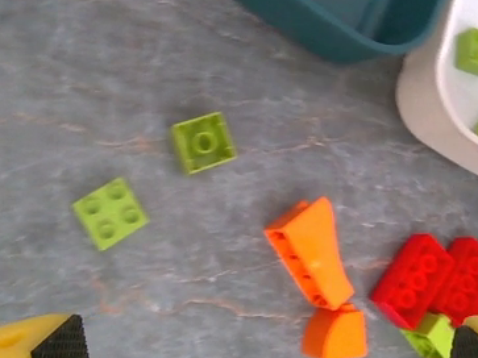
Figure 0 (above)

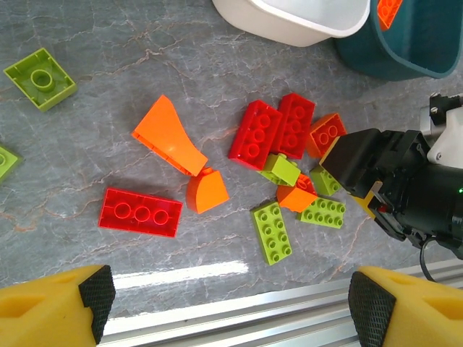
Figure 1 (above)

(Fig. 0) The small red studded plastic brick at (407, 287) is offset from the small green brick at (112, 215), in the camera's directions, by 19.0 centimetres right, 6.1 centimetres down and 7.4 centimetres forward.
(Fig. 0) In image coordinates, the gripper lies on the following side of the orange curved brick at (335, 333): left.
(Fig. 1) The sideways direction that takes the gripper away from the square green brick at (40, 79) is right.
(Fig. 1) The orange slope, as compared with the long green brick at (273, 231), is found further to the left in the image.
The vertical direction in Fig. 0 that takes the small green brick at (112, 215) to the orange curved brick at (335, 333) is down.
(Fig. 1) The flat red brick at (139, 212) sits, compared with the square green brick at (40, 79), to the right in the photo.
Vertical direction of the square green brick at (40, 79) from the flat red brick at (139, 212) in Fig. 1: up
